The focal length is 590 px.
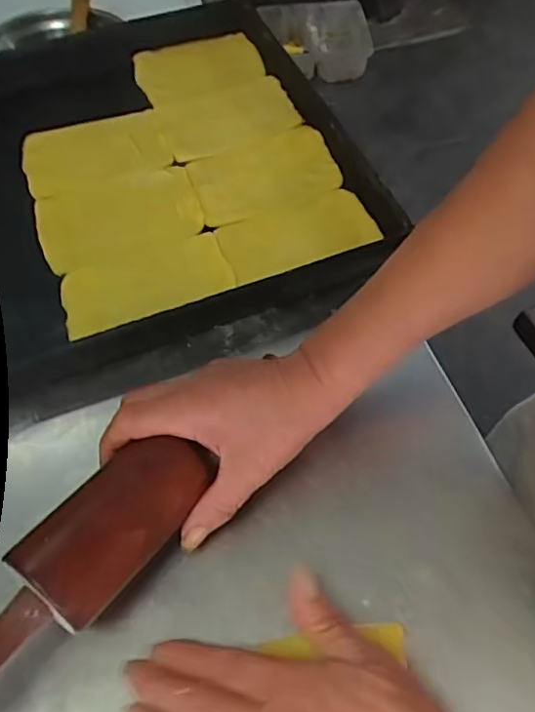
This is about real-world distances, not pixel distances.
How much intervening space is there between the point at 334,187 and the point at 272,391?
0.906 feet

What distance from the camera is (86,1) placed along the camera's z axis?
787mm

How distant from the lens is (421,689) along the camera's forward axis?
0.991ft

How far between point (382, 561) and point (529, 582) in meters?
0.096

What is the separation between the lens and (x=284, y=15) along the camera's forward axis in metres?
1.933

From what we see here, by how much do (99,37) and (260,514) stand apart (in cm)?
54.7

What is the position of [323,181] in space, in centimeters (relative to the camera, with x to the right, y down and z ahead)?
(5.5, -17.0, 57.1)

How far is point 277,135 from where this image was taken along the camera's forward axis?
59.6cm

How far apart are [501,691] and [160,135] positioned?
1.777 feet

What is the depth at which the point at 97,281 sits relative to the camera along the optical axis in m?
0.515

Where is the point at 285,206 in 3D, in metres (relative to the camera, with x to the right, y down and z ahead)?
(0.017, -0.142, 0.557)

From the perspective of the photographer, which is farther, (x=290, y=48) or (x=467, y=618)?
(x=290, y=48)

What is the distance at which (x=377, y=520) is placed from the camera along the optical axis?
41.3 cm

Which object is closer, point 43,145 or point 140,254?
point 140,254

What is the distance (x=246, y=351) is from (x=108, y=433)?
14.3cm

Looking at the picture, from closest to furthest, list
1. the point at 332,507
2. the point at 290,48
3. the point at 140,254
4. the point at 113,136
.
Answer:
the point at 332,507 → the point at 140,254 → the point at 113,136 → the point at 290,48

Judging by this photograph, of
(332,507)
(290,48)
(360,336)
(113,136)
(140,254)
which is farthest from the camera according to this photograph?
(290,48)

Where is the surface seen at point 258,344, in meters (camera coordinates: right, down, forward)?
(-0.008, -0.009, 0.487)

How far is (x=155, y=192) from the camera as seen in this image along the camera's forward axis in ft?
1.799

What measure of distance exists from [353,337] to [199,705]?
0.225 meters

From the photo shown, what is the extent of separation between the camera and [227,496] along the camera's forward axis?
37.2 centimetres

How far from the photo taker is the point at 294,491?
41.7cm

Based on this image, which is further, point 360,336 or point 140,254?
point 140,254
